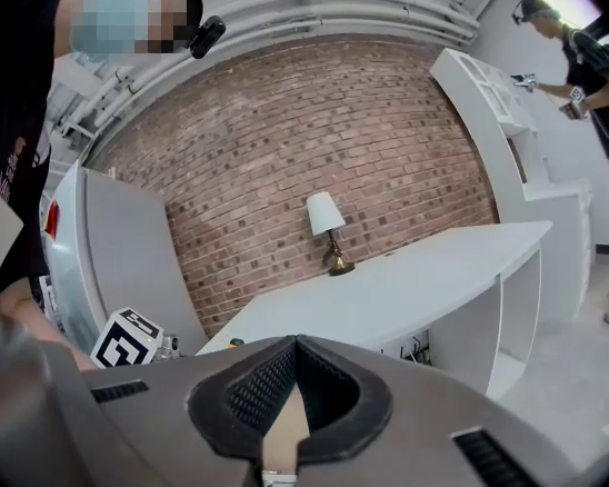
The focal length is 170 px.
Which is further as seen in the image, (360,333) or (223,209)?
(223,209)

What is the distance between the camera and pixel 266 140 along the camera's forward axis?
89.5 centimetres

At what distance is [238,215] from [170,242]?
44.0 centimetres

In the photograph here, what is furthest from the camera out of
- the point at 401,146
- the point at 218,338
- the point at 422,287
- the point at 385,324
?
the point at 401,146

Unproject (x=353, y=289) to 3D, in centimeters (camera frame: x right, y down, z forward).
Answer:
(16.5, 15.2, 53.5)

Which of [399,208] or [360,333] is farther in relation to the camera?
[399,208]

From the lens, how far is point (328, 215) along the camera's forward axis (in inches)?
29.37

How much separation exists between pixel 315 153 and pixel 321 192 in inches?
11.96

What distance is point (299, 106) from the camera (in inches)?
35.19

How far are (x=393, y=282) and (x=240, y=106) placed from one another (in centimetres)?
131.2

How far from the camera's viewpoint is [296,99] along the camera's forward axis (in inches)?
35.21

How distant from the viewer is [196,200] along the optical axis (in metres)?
0.90

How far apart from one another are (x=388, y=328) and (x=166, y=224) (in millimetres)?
1141

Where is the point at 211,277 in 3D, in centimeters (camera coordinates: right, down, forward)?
(-54.9, 19.9, 90.1)

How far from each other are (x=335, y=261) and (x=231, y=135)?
0.98 meters

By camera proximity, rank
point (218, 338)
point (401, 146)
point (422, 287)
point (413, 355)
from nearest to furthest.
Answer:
point (422, 287) → point (218, 338) → point (413, 355) → point (401, 146)

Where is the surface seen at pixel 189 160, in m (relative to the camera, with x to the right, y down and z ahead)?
(-0.741, -0.548, 0.899)

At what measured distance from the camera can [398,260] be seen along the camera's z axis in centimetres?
67.1

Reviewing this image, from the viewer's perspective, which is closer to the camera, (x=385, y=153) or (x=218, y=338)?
(x=218, y=338)

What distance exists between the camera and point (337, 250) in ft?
2.63

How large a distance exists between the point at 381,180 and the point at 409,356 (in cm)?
103.8

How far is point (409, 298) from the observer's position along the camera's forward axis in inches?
13.54

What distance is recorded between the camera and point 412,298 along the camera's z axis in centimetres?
33.9
